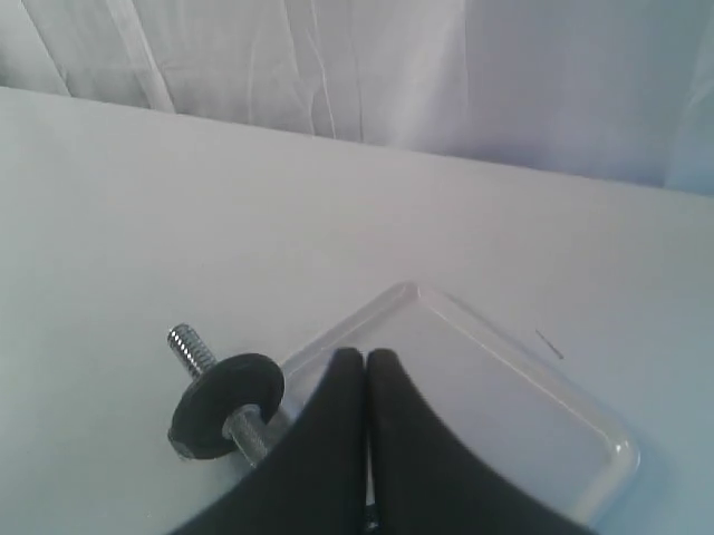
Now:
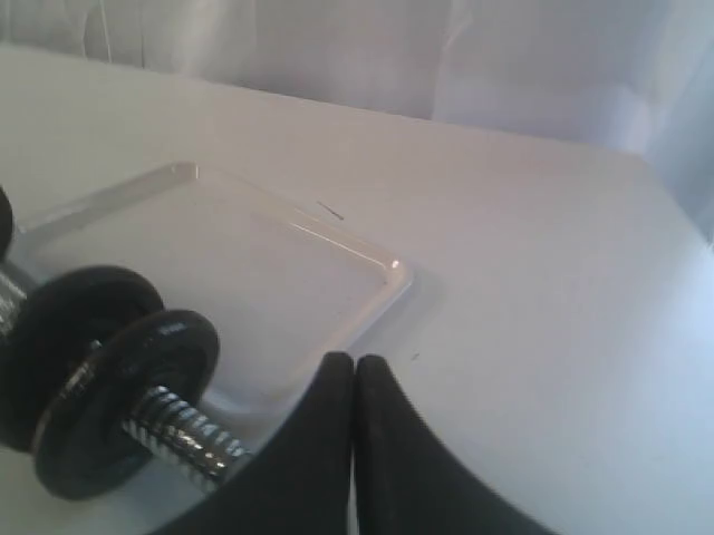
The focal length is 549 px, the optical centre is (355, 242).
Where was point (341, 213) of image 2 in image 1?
[560, 349]
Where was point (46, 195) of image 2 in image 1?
[293, 313]
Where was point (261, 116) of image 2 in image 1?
[473, 198]
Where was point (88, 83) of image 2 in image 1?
[316, 160]
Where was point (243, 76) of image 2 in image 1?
[455, 147]
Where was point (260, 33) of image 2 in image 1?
[475, 111]
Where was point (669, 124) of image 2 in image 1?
out of view
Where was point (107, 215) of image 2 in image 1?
[342, 341]
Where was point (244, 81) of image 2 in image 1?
[456, 152]
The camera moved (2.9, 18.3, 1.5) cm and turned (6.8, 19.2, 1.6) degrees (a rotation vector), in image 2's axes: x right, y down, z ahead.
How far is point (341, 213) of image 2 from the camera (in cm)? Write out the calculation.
In image 1: (560, 349)
Lens distortion: small
Without the rotation = (560, 349) rotated by (-6.8, -19.2, -1.6) degrees = (374, 407)
Parallax in y = 407 - 213 = 194 px
Pixels from centre = 407 - 242 = 165 px
Depth = (focal length · move down - pixels from centre · move ahead) / parallax = (549 · 18.3 - 165 · 1.5) / 194 = (10046.7 - 247.5) / 194 = 9799.2 / 194 = 50.5 cm
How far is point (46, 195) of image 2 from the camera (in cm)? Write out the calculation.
In image 1: (293, 313)
Lens distortion: small
Without the rotation = (293, 313) rotated by (-6.8, -19.2, -1.6) degrees = (90, 397)
Parallax in y = 397 - 195 = 202 px
Pixels from centre = 397 - 242 = 155 px
Depth = (focal length · move down - pixels from centre · move ahead) / parallax = (549 · 18.3 - 155 · 1.5) / 202 = (10046.7 - 232.5) / 202 = 9814.2 / 202 = 48.6 cm
